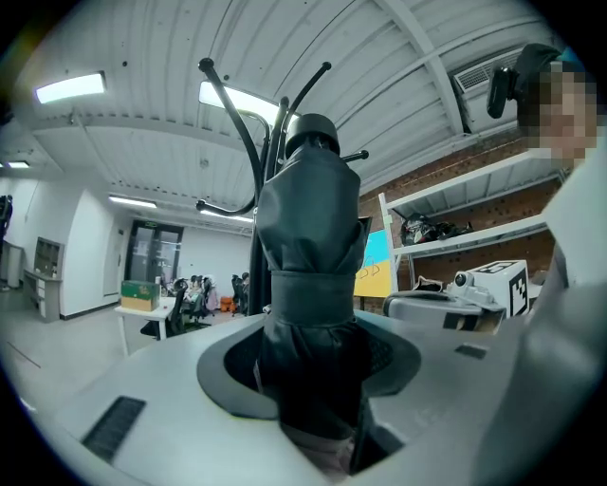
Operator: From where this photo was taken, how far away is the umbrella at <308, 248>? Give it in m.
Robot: 0.077 m.
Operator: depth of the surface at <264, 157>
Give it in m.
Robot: 0.245 m.
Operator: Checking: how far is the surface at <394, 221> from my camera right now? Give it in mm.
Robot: 1707 mm.
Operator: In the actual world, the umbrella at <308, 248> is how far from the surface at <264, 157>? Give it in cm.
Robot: 24.9 cm.
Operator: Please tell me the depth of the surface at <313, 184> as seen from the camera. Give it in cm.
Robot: 7.9 cm.
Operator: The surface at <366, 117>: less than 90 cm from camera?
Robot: Nope.
